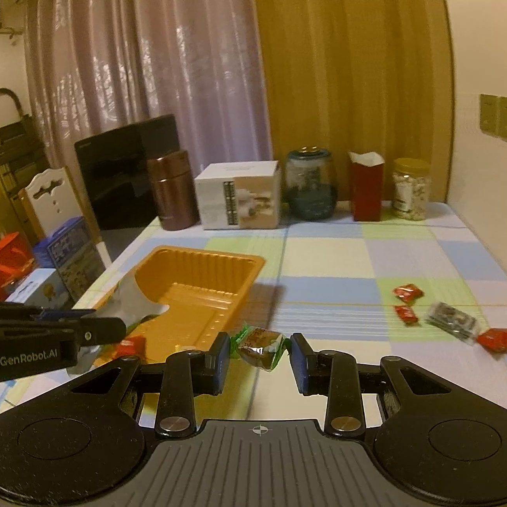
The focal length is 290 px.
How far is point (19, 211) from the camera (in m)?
1.509
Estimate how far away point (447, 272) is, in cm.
46.6
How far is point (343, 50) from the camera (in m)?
0.545
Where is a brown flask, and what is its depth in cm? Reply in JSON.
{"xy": [173, 191], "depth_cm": 68.4}
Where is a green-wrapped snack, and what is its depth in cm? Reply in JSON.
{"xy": [261, 347], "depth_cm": 13.2}
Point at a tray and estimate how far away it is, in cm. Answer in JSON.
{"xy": [198, 269], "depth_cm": 50.3}
